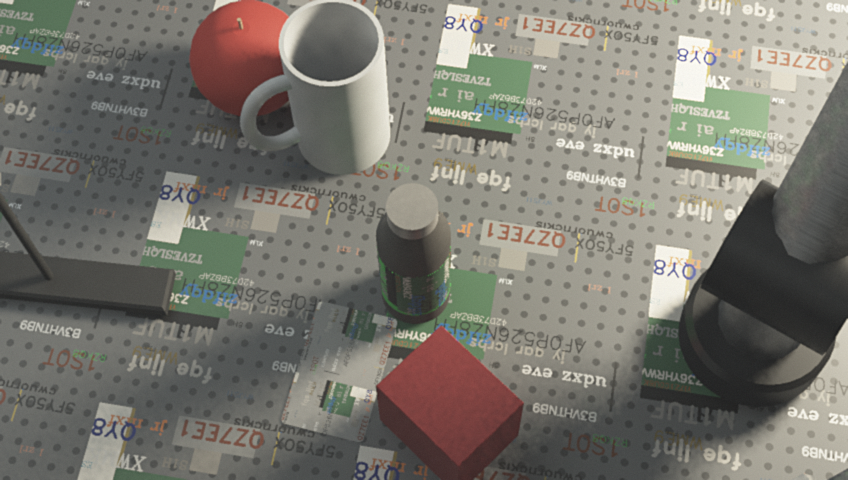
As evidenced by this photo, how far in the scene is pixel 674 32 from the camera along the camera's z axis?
97.0 cm

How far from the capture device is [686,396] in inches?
33.57

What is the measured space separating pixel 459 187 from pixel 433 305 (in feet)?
0.33

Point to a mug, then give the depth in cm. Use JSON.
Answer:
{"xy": [329, 111], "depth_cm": 84.7}

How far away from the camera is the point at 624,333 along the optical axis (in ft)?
2.86

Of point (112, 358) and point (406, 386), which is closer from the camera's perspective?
point (406, 386)

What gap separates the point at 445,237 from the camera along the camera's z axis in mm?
798

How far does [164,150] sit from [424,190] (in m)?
0.24

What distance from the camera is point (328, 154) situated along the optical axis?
89.9 centimetres

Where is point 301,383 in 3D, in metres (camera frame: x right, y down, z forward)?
(-0.078, 0.092, 0.859)

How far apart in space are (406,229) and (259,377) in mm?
165

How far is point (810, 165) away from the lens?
2.330 feet

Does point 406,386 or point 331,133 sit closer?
point 406,386

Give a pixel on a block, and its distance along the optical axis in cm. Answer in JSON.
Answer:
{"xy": [449, 408], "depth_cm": 78.2}

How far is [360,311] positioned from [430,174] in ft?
0.37

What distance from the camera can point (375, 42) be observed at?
2.819ft

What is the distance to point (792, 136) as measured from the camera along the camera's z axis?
3.059ft

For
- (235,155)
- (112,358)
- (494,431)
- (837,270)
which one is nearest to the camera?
(837,270)

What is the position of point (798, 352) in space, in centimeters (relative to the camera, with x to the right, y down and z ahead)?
(23.1, 6.9, 82.7)
